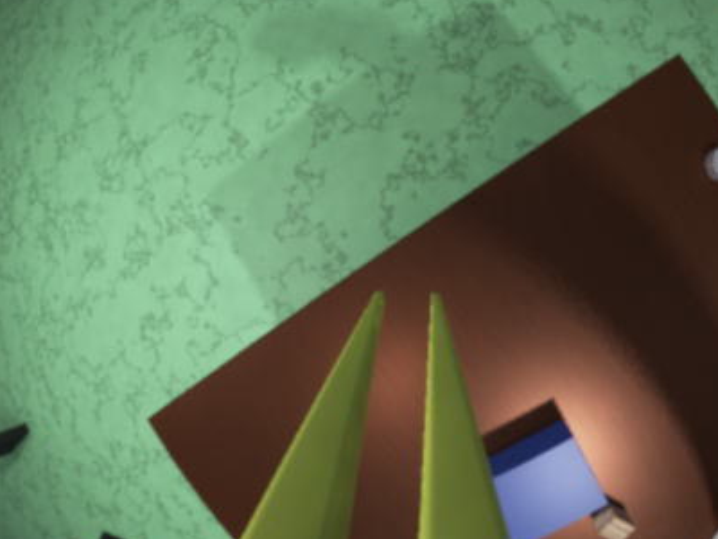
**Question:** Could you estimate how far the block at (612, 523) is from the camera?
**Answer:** About 26.9 cm.

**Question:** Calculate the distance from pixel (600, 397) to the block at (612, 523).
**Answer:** About 11.9 cm.

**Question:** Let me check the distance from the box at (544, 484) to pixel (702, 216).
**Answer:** About 25.7 cm.

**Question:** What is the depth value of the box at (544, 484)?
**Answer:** About 27.3 cm.

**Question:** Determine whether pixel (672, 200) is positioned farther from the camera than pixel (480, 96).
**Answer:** No.

